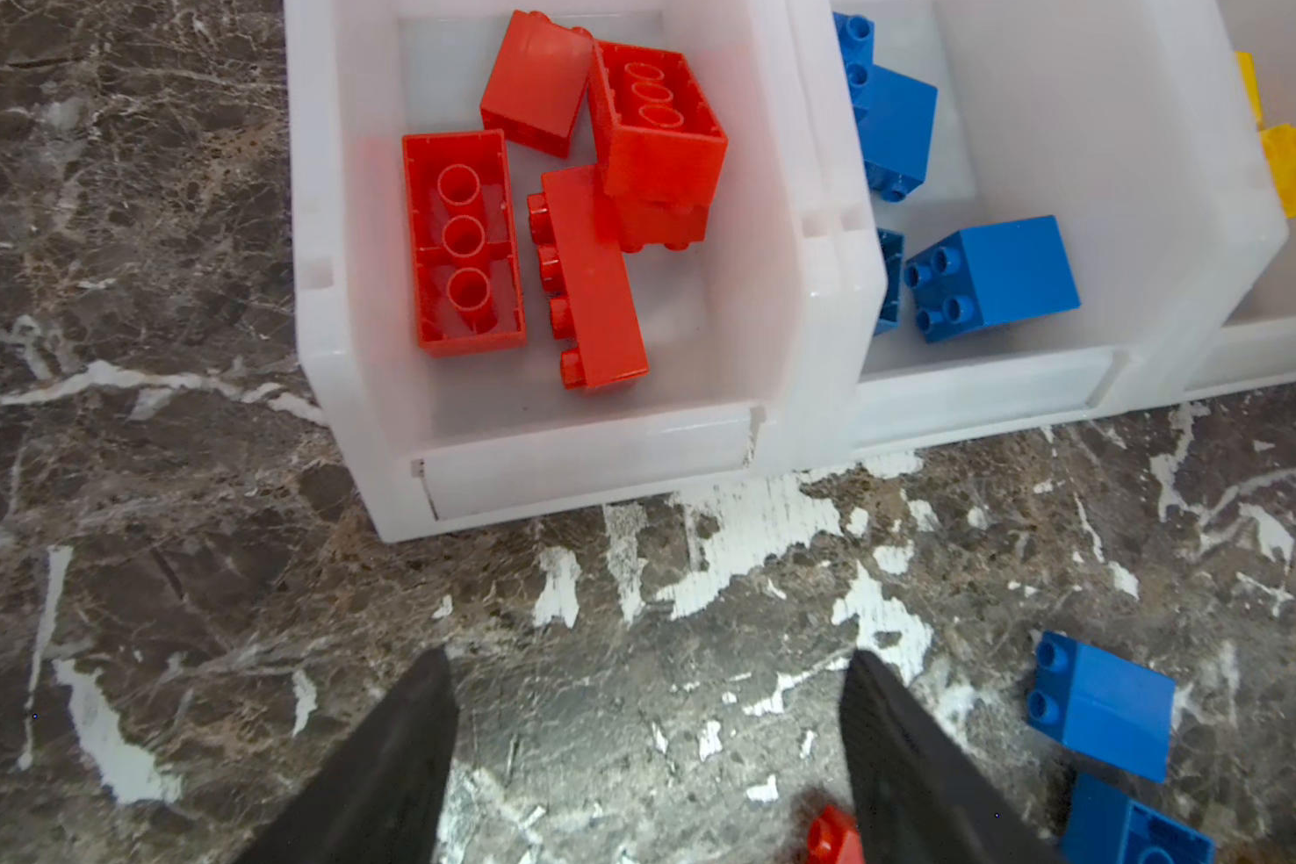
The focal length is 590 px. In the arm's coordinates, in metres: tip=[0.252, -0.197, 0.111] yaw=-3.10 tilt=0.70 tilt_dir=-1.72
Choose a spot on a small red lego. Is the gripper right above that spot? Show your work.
Small red lego: at (574, 225)
Where the gripper would land: (586, 585)
Error right in the image ~ -0.008 m
Error up in the image ~ 0.102 m
Image right, in the arm's axes = (cos(yaw), sin(yaw)) = (cos(-3.10), sin(-3.10)) = (-0.999, -0.042)
Image up, in the arm's axes = (-sin(yaw), cos(yaw)) = (0.042, -0.999)
Move = error right * image right + error up * image up = -0.008 * (-0.999, -0.042) + 0.102 * (0.042, -0.999) = (0.012, -0.102) m
New position = tip + move = (0.252, -0.197) + (0.012, -0.102) = (0.264, -0.299) m
Distance to move = sqrt(0.012**2 + (-0.102)**2) = 0.103 m
Lined up (within 0.02 m)? 0.103 >= 0.02, so no
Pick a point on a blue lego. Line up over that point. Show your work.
Blue lego: at (1101, 704)
Where the gripper would land: (586, 585)
Error right in the image ~ 0.172 m
Error up in the image ~ -0.038 m
Image right, in the arm's axes = (cos(yaw), sin(yaw)) = (cos(-3.10), sin(-3.10)) = (-0.999, -0.042)
Image up, in the arm's axes = (-sin(yaw), cos(yaw)) = (0.042, -0.999)
Move = error right * image right + error up * image up = 0.172 * (-0.999, -0.042) + (-0.038) * (0.042, -0.999) = (-0.173, 0.031) m
New position = tip + move = (0.252, -0.197) + (-0.173, 0.031) = (0.079, -0.166) m
Distance to move = sqrt((-0.173)**2 + 0.031**2) = 0.176 m
Already lined up (within 0.02 m)? 0.176 >= 0.02, so no
